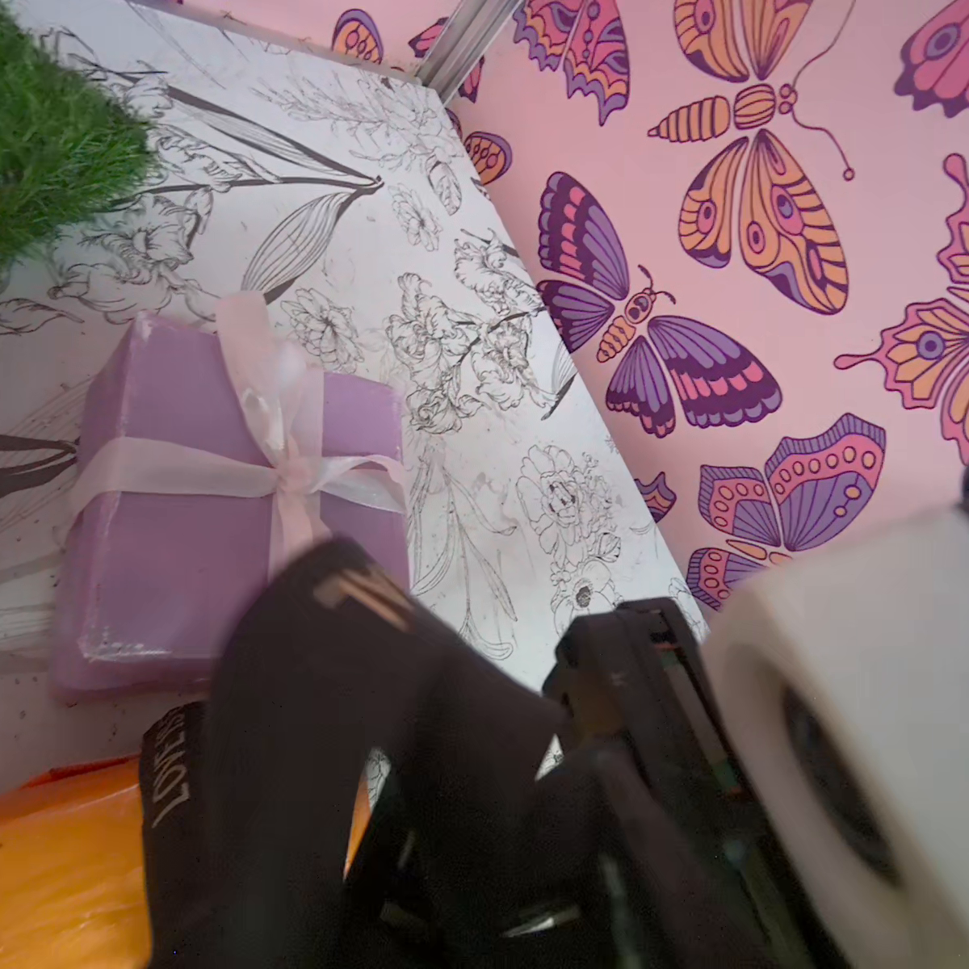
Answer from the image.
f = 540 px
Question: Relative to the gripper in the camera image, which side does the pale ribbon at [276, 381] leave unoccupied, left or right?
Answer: right

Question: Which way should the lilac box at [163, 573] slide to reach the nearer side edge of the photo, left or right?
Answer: left

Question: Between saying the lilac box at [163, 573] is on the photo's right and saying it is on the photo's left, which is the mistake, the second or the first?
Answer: the first

